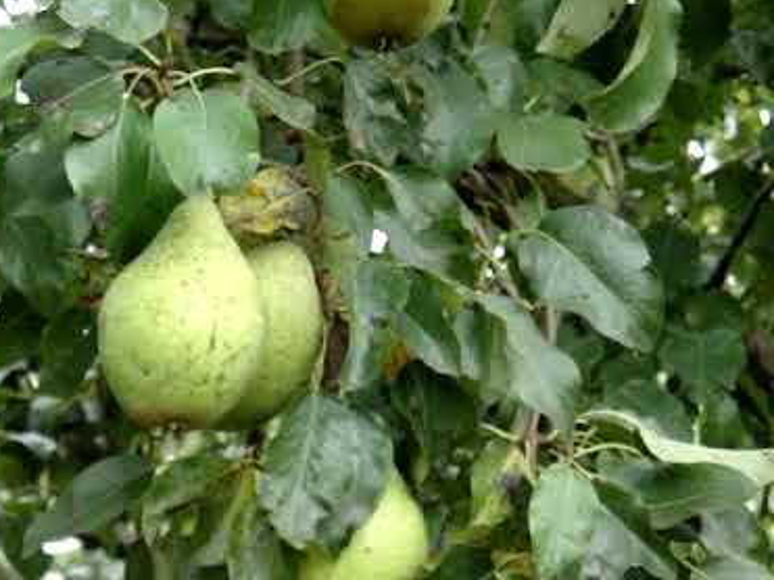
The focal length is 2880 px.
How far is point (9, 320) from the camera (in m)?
1.570
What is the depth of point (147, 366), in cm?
115.8
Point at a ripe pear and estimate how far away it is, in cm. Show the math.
Location: (182, 324)
Opposite edges: (163, 422), (205, 197)
Apparent size = sqrt((205 - 163)^2 + (422 - 197)^2) = 229 px
True size: about 9.3 cm
Distance = focal length * true size / apparent size = 2880 * 9.3 / 229 = 117.0 cm
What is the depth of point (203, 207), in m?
1.231
